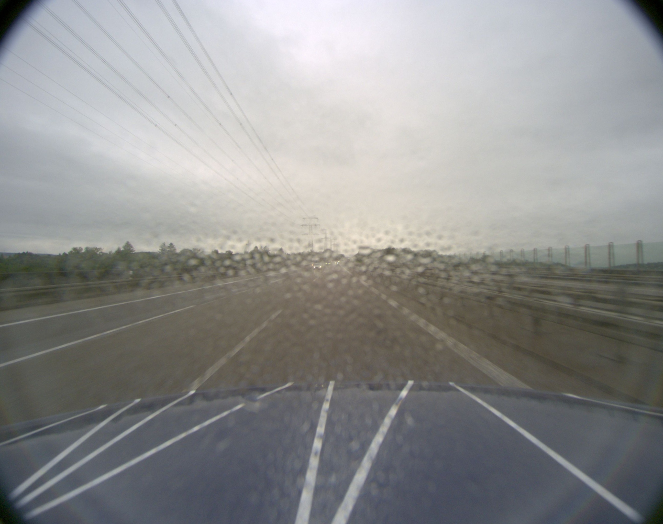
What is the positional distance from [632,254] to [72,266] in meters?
127

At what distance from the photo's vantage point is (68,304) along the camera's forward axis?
36.5ft

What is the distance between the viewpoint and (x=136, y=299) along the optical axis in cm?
1243

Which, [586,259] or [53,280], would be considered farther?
[586,259]

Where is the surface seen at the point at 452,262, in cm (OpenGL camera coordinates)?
(2636, 37, -5136)

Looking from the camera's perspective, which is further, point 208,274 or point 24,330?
point 208,274

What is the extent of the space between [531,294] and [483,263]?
38380mm

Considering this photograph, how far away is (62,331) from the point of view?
6333mm

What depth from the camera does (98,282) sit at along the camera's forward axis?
1505 centimetres

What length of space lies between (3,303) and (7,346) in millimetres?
9453

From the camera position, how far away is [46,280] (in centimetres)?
1232

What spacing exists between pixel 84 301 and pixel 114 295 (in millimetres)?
2436

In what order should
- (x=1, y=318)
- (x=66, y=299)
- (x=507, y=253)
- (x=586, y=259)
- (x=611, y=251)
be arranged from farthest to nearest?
(x=507, y=253) > (x=586, y=259) > (x=611, y=251) > (x=66, y=299) > (x=1, y=318)

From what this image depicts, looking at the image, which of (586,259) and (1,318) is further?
(586,259)

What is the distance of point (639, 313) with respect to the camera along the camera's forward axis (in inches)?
179

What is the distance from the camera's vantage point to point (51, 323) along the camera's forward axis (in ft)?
24.1

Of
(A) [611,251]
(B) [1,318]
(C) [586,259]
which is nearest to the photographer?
(B) [1,318]

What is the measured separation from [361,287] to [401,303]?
18.5ft

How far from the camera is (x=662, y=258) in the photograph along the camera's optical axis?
1803 cm

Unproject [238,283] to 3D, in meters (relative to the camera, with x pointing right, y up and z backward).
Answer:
(-8.36, -1.67, -20.67)

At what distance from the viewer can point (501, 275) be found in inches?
1243

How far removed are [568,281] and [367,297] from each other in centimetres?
2542

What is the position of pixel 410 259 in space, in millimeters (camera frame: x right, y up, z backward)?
(26487, 1749, -79628)
